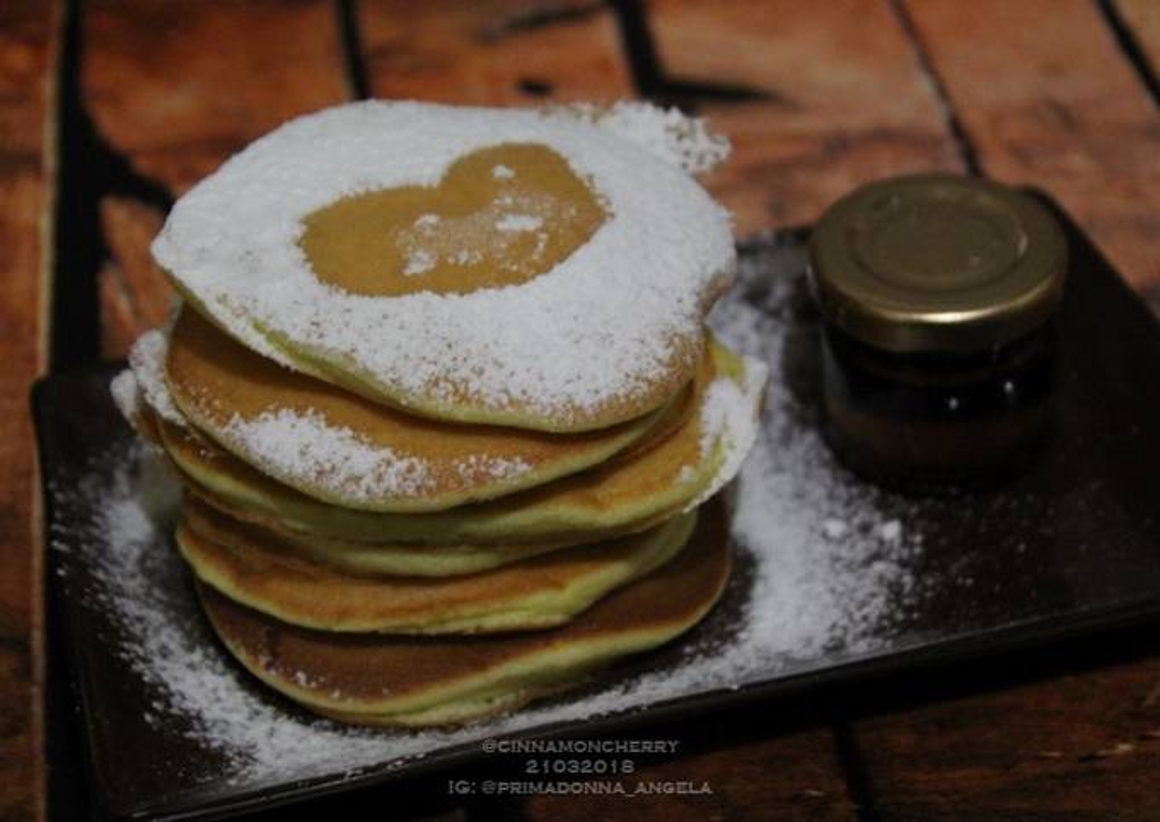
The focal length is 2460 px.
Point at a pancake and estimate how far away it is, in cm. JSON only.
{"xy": [524, 512], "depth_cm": 38.8}
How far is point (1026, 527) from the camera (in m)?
0.434
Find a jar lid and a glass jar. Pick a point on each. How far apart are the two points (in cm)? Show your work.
Jar lid: pixel (937, 263), depth ≈ 43.5 cm
Glass jar: pixel (937, 328), depth ≈ 42.3 cm
Difference in the image plane ≈ 1.2 cm
Depth difference = 43.5 − 42.3 = 1.2 cm
Total distance = √(difference in the image plane² + depth difference²) = √(1.2² + 1.2²) = 1.7 cm
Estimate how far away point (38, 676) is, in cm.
42.8
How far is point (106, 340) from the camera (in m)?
0.503
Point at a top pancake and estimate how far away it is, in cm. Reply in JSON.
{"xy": [466, 256], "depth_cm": 39.7}
